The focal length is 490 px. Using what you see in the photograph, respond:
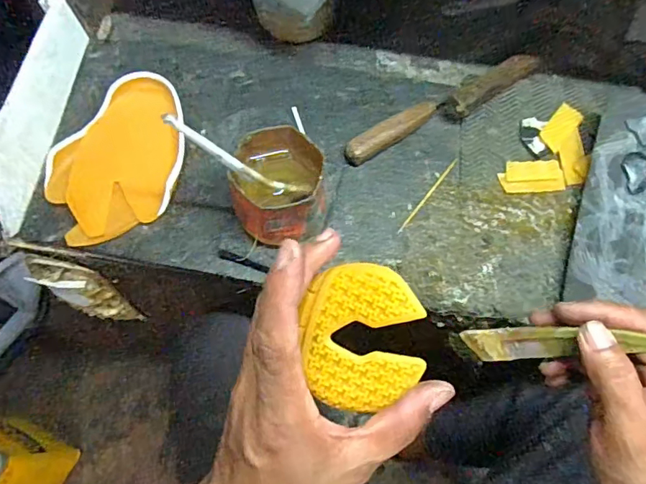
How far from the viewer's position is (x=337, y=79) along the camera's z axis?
1.755 feet

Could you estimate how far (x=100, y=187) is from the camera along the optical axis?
0.474m

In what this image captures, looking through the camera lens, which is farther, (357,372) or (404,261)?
(404,261)

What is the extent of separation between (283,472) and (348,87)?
1.357 ft

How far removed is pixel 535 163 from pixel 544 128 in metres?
0.039

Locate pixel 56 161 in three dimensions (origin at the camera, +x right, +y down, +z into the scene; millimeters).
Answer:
(-259, -78, 472)

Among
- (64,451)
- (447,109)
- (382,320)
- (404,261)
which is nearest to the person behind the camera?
(382,320)

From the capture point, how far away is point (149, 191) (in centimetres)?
48.1

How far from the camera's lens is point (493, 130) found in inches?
20.04

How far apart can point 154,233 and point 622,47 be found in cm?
55.5

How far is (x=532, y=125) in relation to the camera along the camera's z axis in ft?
1.639

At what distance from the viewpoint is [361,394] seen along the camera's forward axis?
0.888 feet

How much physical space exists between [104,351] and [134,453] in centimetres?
21.8

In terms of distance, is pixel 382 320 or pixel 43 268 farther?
pixel 43 268

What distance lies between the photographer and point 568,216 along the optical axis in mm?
469

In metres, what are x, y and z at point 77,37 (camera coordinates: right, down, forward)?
(-0.262, -0.219, 0.520)

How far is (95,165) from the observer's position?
1.559 ft

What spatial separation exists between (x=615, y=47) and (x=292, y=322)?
55.5 centimetres

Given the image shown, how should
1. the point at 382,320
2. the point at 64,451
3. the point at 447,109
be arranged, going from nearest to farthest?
the point at 382,320
the point at 447,109
the point at 64,451

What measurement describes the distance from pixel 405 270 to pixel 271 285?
0.273 m

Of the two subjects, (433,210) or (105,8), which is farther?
(105,8)

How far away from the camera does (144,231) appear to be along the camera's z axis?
1.552 feet

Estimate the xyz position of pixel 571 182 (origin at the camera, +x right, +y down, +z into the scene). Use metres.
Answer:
(0.244, -0.059, 0.479)
